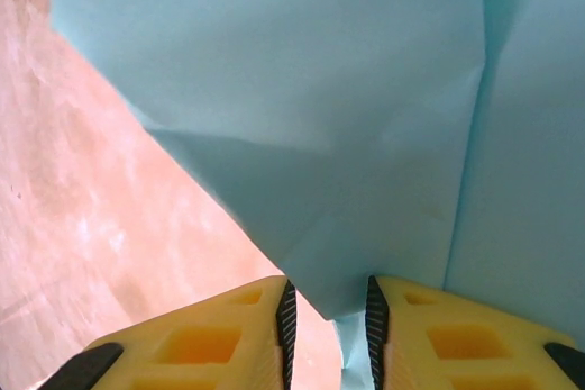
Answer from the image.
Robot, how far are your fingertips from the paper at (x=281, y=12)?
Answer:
2.4 inches.
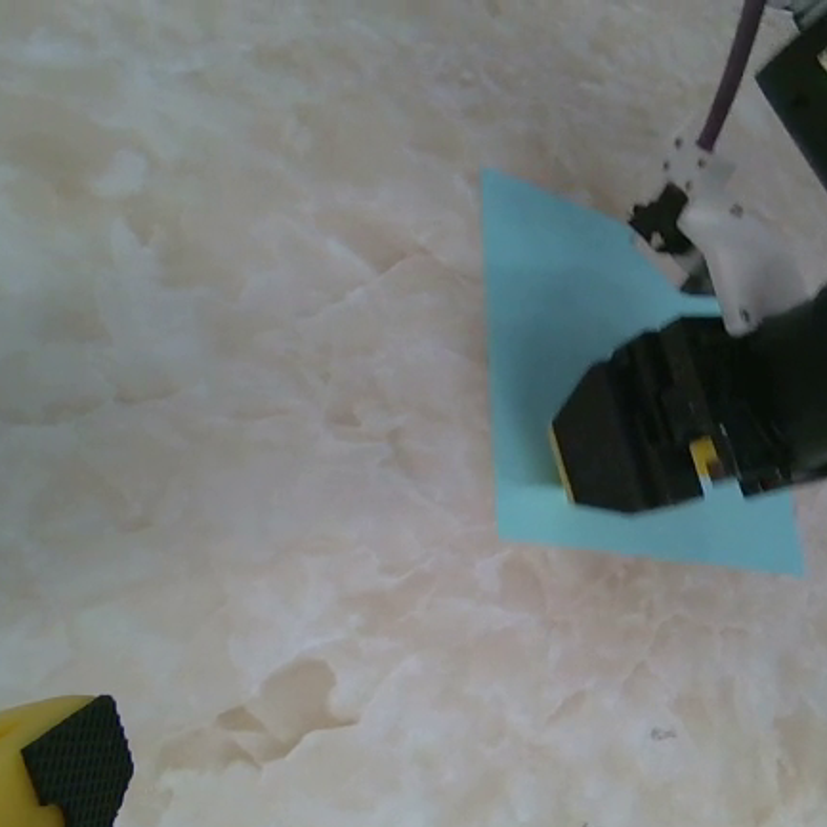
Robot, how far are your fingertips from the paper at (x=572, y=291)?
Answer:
12.7 inches.
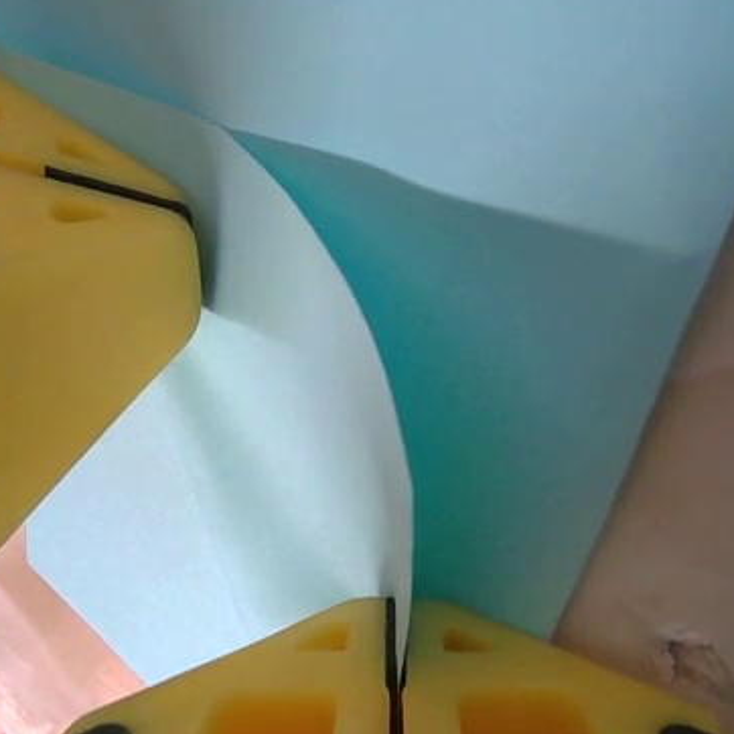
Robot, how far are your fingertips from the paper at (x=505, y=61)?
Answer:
2.6 inches.
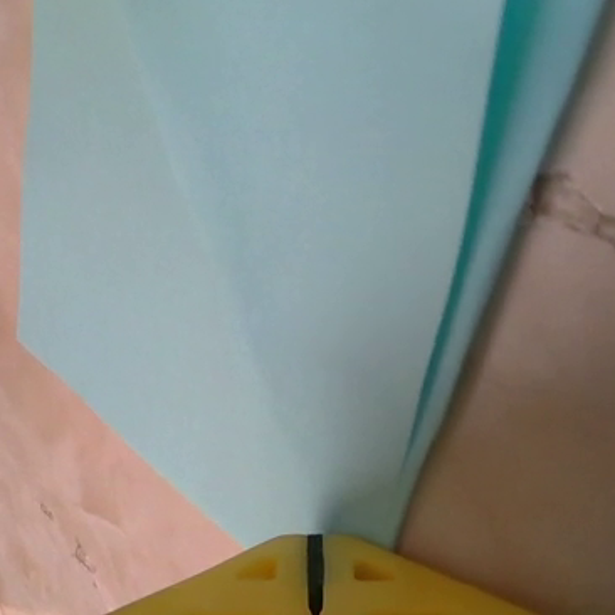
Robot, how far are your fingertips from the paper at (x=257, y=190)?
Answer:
2.1 inches.
